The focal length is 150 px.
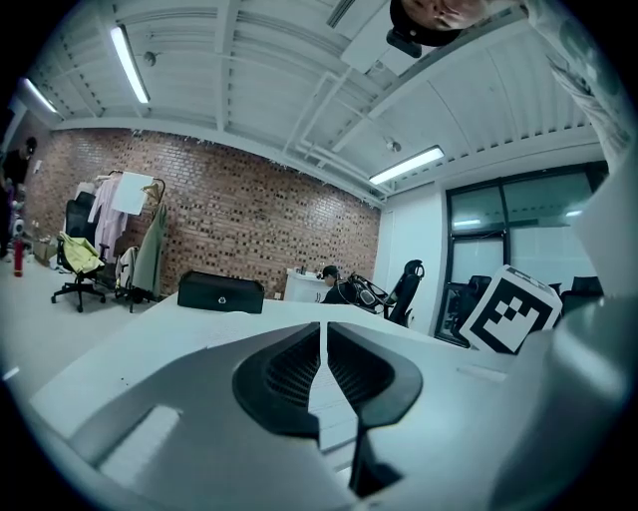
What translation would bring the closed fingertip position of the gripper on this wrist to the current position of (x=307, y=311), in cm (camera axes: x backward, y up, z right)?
(-43.4, -17.5, -5.9)

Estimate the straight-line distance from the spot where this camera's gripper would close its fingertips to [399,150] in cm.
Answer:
216.0

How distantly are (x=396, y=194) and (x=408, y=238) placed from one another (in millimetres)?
1024

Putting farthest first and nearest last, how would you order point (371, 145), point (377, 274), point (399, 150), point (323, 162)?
point (377, 274), point (323, 162), point (371, 145), point (399, 150)

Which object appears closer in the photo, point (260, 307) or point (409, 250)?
point (260, 307)

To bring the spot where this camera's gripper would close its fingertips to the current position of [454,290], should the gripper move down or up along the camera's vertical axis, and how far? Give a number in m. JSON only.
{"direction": "down", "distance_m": 0.569}

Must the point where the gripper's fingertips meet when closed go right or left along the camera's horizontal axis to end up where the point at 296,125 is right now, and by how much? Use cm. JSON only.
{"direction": "left", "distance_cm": 30.7}

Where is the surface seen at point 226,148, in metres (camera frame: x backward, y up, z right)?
(-1.792, 1.569, -1.429)

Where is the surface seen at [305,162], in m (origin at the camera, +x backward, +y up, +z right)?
(-2.299, 1.501, -0.260)

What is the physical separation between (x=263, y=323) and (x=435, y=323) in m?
2.683

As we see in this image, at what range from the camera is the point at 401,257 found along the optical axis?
2.563 m

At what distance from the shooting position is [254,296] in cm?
41.0

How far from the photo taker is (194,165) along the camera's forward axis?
1597 mm

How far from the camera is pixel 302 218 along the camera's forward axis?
7.743 ft

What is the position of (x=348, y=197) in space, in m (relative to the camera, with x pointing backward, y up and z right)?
(-2.784, 1.053, 0.528)

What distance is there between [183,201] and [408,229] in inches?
141.87

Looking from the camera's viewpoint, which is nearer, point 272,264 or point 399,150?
point 399,150

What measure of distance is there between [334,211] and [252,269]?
5.515 ft

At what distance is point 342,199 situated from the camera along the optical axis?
2.718 metres

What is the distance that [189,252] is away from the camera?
1628 millimetres

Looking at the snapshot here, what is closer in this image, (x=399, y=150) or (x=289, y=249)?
(x=399, y=150)

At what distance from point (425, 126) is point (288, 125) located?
6.207ft

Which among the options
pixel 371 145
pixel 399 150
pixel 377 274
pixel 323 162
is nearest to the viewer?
pixel 399 150

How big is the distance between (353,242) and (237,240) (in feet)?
6.511

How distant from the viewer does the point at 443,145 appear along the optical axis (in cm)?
150.4

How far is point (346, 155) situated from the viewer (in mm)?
2288

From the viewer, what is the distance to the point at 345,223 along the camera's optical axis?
8.982 ft
